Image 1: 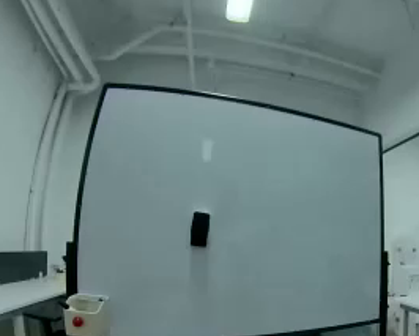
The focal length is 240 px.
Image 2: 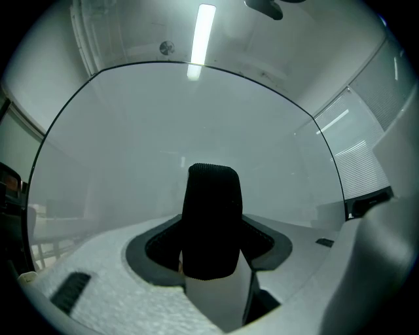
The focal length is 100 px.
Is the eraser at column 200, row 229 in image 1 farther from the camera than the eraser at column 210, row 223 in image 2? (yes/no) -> Yes
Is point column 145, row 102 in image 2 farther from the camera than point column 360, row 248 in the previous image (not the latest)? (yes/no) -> No
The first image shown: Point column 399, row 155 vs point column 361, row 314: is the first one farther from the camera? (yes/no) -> Yes
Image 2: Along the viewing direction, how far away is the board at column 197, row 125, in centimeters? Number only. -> 14.4
